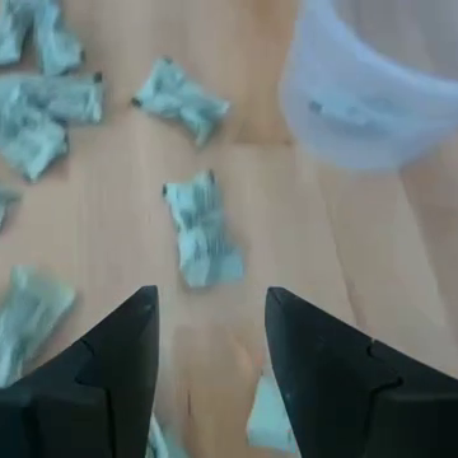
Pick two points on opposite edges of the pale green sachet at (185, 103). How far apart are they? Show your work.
Physical size ≈ 4.6 cm
Opposite edges: (148, 79), (217, 124)
Size in the image = √((217 - 148)² + (124 - 79)²) = 82 px
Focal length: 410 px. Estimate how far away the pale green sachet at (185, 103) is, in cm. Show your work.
Distance = focal length · physical size / size in the image = 410 · 4.6 / 82 = 23.0 cm
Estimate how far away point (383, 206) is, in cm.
21.4
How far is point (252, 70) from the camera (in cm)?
24.1
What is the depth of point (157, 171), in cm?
21.5
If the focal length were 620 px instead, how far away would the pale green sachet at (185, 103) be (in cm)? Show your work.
Distance = focal length · physical size / size in the image = 620 · 4.6 / 82 = 34.8 cm
